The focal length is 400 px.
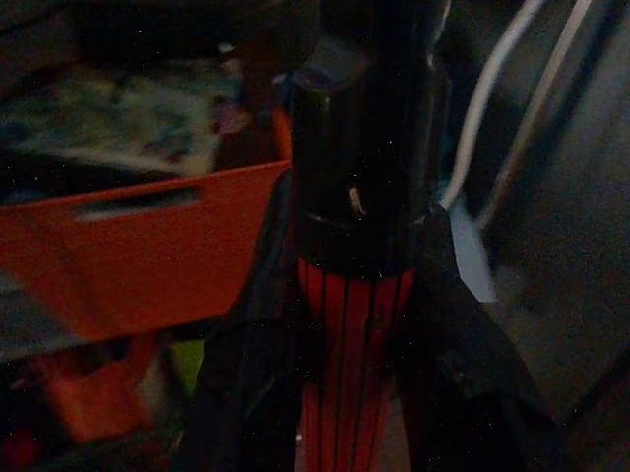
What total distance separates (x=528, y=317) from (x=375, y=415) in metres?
0.653

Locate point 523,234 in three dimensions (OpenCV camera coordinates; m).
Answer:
(0.308, -0.001, 0.603)

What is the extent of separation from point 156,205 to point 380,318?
0.291 meters

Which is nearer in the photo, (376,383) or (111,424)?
(376,383)

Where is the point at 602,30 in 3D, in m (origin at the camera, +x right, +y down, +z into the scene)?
(0.296, -0.212, 0.418)

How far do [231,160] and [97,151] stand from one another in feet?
0.389

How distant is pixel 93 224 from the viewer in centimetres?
32.1

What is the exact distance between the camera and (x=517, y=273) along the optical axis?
63.9cm

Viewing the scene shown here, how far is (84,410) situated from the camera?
51.1cm

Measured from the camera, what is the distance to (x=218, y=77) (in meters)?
0.449

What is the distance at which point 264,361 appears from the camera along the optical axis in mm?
58

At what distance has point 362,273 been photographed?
0.203 ft

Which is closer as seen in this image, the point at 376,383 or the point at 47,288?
the point at 376,383

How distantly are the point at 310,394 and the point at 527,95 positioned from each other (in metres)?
0.546

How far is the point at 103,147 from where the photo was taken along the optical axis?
36.2cm

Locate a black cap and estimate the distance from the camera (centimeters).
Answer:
(365,147), 5.5 centimeters

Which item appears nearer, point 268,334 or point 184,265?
point 268,334

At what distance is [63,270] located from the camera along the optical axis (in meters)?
0.349
